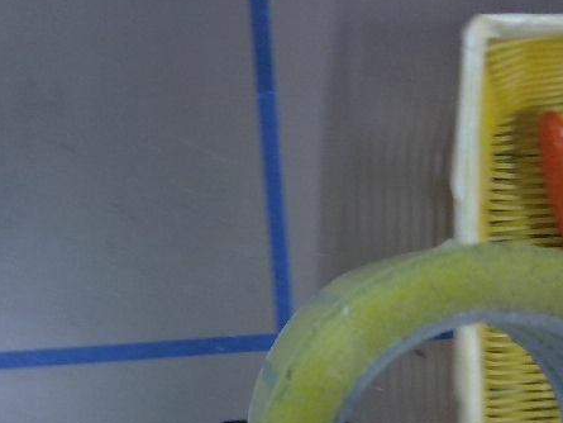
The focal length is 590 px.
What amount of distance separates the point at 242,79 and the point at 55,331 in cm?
17.3

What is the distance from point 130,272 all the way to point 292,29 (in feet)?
0.52

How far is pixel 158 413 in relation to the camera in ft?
1.08

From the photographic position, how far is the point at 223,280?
1.071 ft

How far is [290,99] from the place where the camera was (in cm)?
32.1

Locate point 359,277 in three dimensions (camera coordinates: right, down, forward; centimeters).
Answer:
(1.9, 1.6, 14.2)

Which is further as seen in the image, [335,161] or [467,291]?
[335,161]

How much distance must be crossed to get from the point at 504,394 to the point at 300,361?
9.88 inches

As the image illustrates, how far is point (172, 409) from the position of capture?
330 mm

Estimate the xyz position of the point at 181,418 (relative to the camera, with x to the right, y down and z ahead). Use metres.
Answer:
(-0.058, 0.120, 0.331)

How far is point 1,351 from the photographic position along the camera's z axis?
0.32 meters

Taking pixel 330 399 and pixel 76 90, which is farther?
pixel 76 90

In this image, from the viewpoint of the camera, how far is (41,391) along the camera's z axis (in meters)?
0.32

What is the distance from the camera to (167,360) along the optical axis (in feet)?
1.07

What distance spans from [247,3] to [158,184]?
0.347 ft

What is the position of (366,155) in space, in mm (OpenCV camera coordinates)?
(46, -31, 328)

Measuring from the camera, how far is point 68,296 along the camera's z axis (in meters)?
0.32

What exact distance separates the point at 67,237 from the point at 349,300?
229 millimetres

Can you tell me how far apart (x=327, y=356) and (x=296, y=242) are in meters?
0.20

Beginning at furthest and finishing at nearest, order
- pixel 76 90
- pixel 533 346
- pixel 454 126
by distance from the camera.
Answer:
pixel 454 126
pixel 76 90
pixel 533 346

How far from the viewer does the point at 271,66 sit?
12.55 inches

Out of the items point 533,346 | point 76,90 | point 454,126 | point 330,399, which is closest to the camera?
point 330,399

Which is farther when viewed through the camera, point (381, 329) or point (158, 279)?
point (158, 279)
